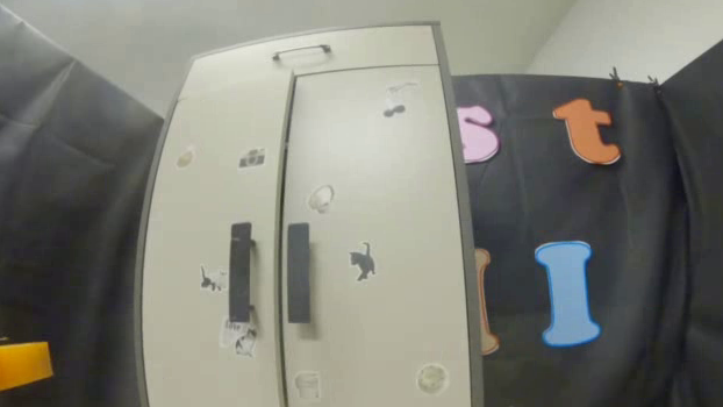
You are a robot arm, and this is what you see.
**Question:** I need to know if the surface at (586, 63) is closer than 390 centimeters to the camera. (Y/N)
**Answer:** Y

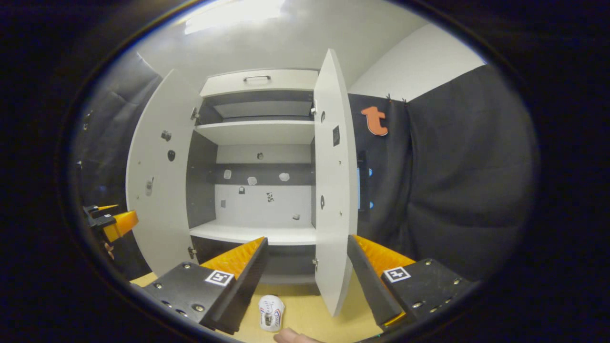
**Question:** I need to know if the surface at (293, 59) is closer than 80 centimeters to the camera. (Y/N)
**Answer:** N

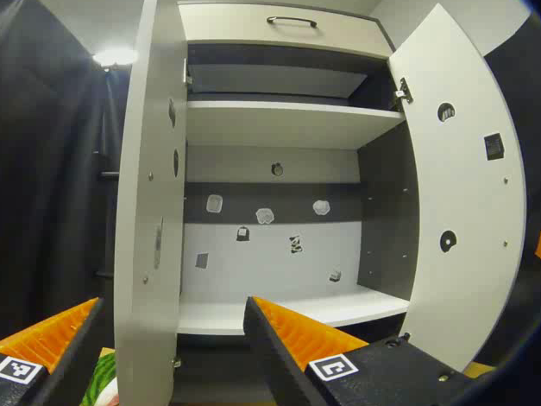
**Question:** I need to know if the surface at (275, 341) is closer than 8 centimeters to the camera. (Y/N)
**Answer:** N

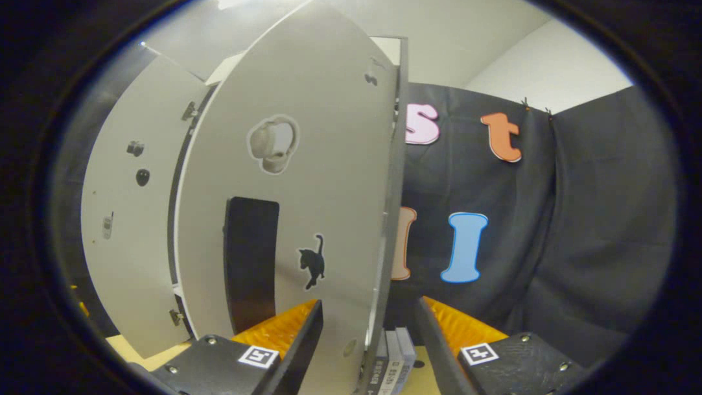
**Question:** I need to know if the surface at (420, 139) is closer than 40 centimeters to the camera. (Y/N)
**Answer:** N

